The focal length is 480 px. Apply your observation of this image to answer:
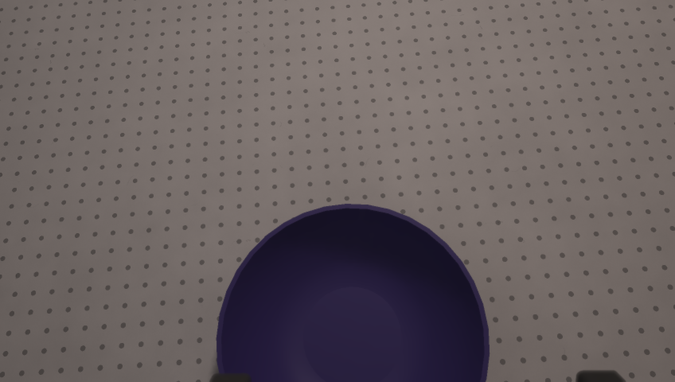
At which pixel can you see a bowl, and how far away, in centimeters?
(353, 304), 33.2 centimeters

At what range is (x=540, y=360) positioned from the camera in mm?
319

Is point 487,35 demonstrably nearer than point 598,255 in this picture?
No

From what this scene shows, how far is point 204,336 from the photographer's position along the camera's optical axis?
0.333m

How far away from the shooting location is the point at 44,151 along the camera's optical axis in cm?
38.5

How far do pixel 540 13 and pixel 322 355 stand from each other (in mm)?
331

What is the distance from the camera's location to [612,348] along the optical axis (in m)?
0.320

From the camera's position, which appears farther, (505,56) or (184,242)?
(505,56)

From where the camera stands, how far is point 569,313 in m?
0.328

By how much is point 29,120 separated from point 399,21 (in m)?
0.319

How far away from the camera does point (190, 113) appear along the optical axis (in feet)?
1.285

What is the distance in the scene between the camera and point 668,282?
1.090 ft

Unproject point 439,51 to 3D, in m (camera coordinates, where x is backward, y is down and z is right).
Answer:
(-0.402, -0.117, 0.085)

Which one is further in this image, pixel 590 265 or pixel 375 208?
pixel 590 265

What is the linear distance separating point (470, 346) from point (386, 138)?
16.6cm

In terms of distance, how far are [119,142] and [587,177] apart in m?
0.363

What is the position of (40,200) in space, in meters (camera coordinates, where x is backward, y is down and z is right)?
(-0.372, 0.007, -0.230)

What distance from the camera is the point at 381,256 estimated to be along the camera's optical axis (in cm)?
33.1
